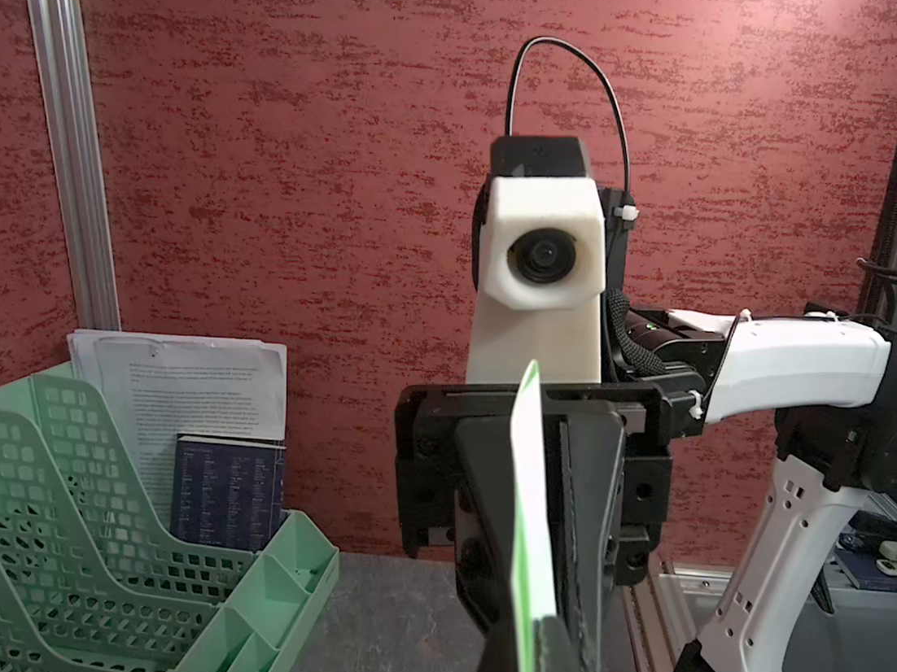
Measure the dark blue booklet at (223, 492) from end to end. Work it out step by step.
Physical size ≈ 13.1 cm
Endpoints: (174, 488), (282, 497)
Apparent size = √((282 − 174)² + (497 − 488)²) = 108 px
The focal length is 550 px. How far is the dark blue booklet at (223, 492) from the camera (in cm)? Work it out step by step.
Distance = focal length × physical size ÷ apparent size = 550 × 13.1 ÷ 108 = 66.7 cm
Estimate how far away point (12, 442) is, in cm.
54.8
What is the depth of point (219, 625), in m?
0.57
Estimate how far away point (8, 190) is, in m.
0.59
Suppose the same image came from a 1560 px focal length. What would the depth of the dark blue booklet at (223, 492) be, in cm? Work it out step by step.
Distance = focal length × physical size ÷ apparent size = 1560 × 13.1 ÷ 108 = 189.2 cm
